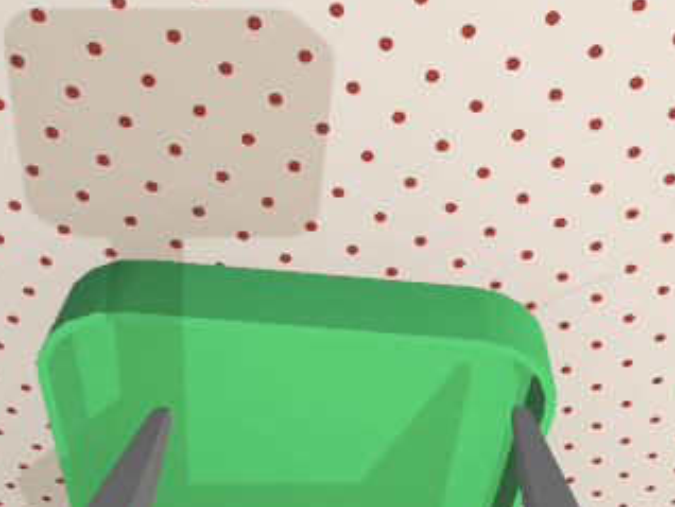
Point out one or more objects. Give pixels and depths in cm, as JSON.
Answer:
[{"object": "tray", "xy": [302, 431], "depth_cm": 21.1}]

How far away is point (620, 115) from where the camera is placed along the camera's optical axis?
15.3cm

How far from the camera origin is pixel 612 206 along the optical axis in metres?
0.166

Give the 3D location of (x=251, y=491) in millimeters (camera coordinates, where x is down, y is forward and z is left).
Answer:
(69, 229, 25)

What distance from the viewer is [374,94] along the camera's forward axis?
15.4 centimetres

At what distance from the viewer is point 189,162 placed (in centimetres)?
16.6

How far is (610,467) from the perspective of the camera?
0.719 ft

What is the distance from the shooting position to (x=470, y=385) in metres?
0.197

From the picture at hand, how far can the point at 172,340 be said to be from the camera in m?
0.193

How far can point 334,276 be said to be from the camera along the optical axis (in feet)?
0.594
